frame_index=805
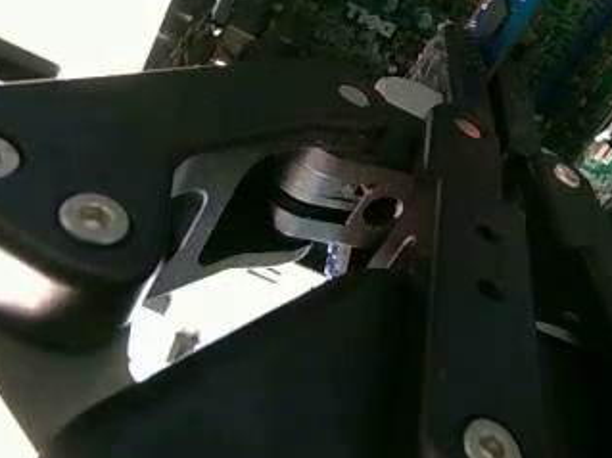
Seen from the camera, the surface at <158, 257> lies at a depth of 8.0cm.
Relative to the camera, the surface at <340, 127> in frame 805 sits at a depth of 11.0cm.
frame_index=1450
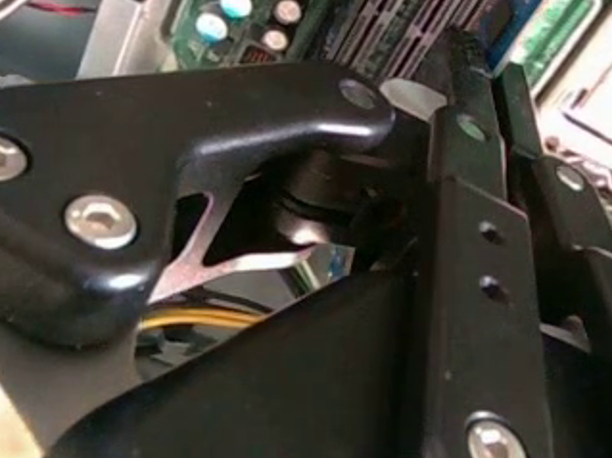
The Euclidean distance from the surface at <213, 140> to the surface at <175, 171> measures 0.9cm.
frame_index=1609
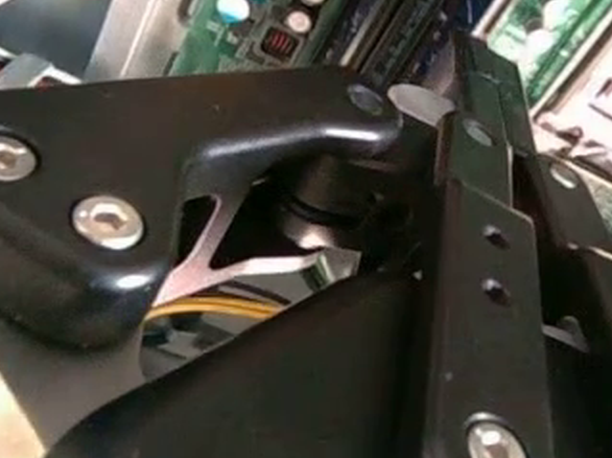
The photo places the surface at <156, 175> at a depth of 8.6cm.
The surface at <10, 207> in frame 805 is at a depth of 7.7cm.
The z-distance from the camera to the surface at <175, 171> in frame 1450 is 8.9cm.
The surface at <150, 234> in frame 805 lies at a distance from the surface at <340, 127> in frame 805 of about 3.9cm.
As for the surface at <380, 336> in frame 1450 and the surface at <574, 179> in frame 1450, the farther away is the surface at <574, 179> in frame 1450.
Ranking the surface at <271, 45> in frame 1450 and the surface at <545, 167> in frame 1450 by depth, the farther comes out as the surface at <271, 45> in frame 1450.
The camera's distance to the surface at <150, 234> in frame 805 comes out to 8.1cm.
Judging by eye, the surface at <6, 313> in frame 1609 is 7.9cm from the camera.
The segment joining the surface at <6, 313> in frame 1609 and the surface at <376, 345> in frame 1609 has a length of 3.6cm.
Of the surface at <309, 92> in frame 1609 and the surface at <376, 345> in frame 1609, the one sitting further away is the surface at <309, 92> in frame 1609.
